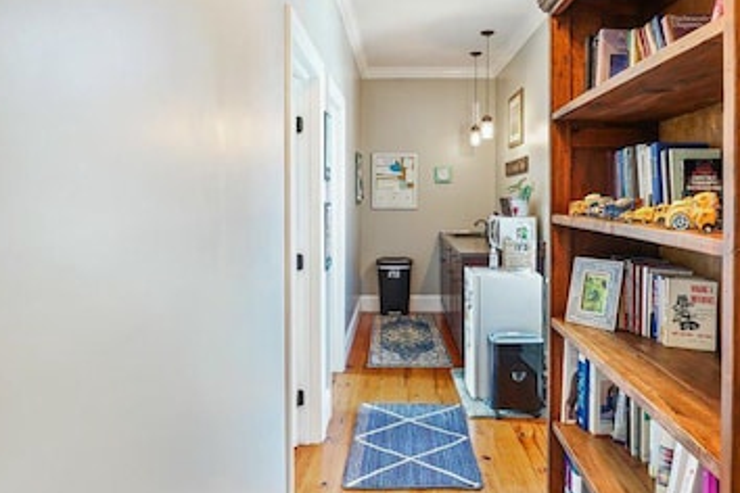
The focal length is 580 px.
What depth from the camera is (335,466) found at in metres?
2.90

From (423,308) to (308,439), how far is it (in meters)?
3.24

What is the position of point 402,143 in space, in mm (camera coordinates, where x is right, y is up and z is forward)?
(366, 1130, 6123)

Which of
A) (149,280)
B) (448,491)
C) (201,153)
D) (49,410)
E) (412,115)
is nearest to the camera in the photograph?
(49,410)

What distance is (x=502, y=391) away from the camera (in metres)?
3.43

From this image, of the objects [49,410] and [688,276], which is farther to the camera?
[688,276]

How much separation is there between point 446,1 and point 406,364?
2.67 meters

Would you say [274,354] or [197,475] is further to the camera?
[274,354]

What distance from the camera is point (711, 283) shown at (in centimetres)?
160

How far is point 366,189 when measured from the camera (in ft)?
20.3

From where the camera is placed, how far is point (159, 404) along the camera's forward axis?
44.4 inches

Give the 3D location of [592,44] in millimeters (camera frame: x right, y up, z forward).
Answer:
(790, 715, 1930)

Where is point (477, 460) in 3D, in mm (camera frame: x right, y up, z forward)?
(539, -1034, 2910)

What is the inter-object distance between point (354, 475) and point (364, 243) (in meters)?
3.61

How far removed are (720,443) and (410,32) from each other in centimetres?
426

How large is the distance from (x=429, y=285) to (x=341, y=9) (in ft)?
10.5

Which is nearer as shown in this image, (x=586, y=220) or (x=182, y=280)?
(x=182, y=280)

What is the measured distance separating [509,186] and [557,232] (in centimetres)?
362

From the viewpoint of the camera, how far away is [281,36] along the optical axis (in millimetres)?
2054

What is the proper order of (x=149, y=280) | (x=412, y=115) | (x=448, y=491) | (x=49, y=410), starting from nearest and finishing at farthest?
(x=49, y=410) → (x=149, y=280) → (x=448, y=491) → (x=412, y=115)

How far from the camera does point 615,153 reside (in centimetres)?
198

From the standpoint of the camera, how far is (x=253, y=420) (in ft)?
5.85

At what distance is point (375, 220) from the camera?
6.23m
